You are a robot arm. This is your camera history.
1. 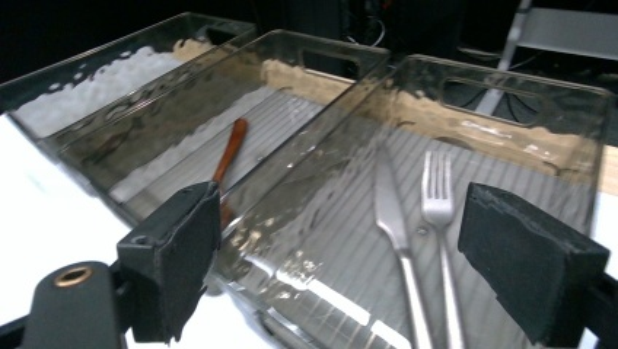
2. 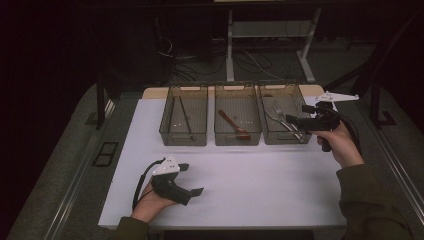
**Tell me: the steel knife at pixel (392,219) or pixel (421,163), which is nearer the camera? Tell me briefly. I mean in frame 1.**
That would be the steel knife at pixel (392,219).

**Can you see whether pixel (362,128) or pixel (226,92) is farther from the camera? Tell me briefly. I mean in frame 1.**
Looks like pixel (226,92).

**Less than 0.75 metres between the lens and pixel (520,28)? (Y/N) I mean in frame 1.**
N

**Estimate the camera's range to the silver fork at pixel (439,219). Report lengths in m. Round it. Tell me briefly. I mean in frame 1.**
It's roughly 0.25 metres from the lens.

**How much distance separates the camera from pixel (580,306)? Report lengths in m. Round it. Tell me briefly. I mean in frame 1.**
Around 0.06 metres.

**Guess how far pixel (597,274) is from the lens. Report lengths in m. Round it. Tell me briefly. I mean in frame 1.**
Maybe 0.06 metres.

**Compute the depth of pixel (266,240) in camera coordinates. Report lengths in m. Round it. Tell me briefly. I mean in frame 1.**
That's 0.23 metres.

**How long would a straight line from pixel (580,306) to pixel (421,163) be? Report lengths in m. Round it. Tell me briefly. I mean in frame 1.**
Roughly 0.24 metres in a straight line.

